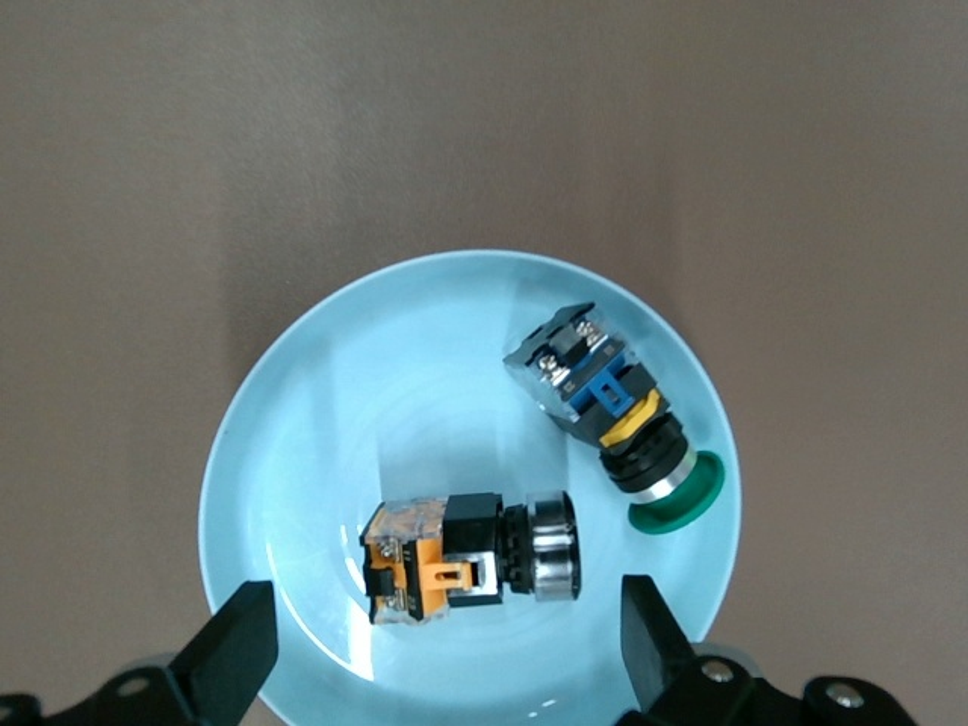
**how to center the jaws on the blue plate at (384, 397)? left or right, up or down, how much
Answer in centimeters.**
2.6cm to the left, then 4.9cm up.

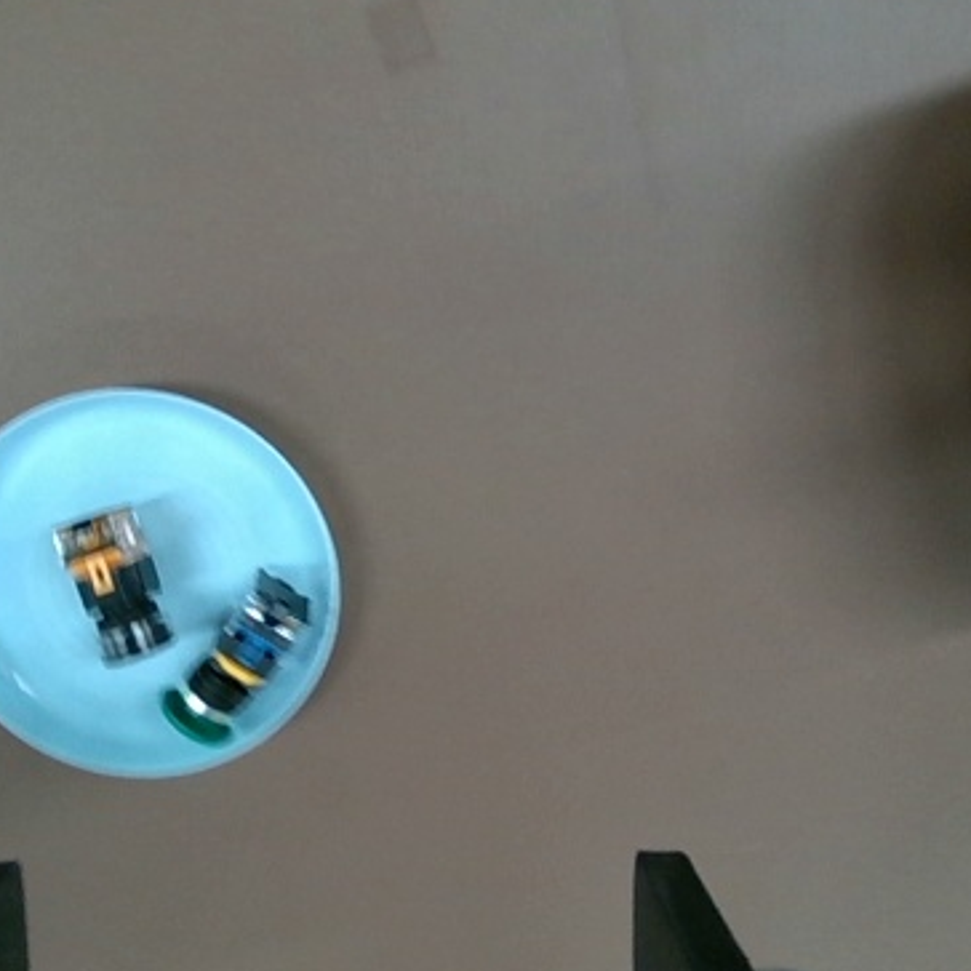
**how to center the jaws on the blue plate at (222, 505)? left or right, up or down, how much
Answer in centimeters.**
7.3cm to the left, then 2.7cm up.

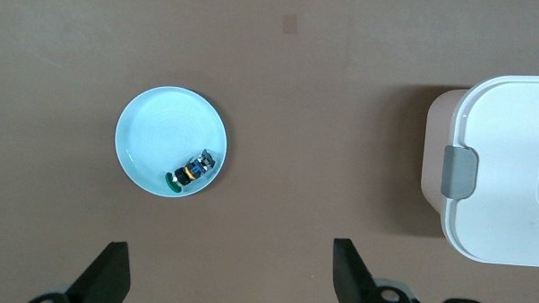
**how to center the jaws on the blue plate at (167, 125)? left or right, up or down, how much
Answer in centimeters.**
13.7cm to the left, then 1.0cm up.

